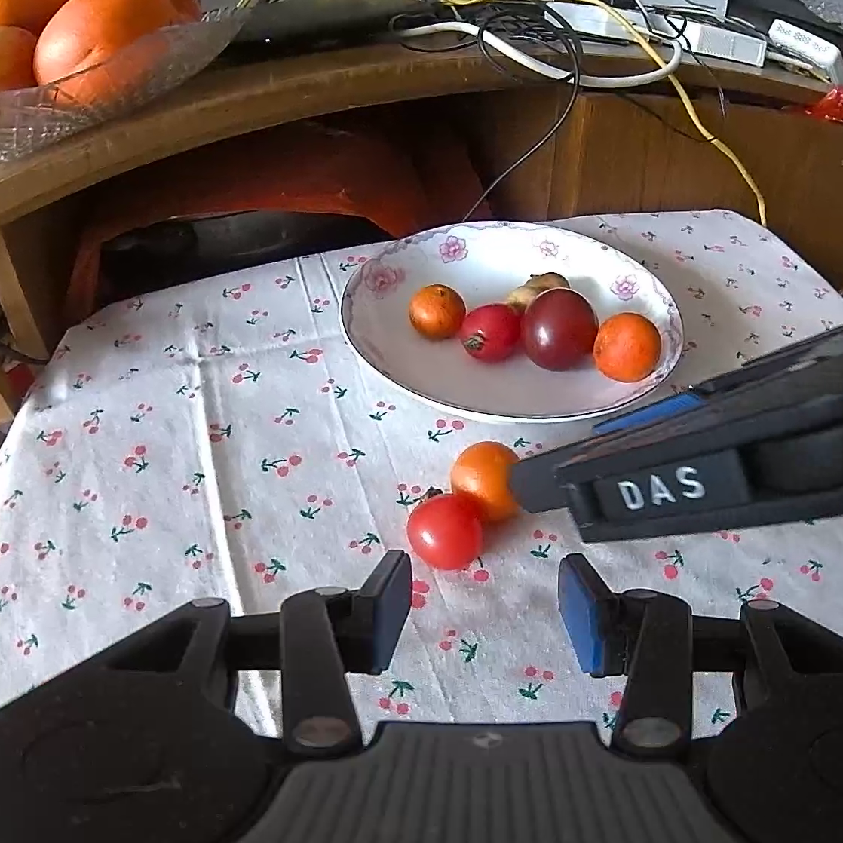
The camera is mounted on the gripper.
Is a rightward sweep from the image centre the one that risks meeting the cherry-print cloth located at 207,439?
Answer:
no
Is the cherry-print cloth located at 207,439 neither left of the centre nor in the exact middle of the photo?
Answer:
no
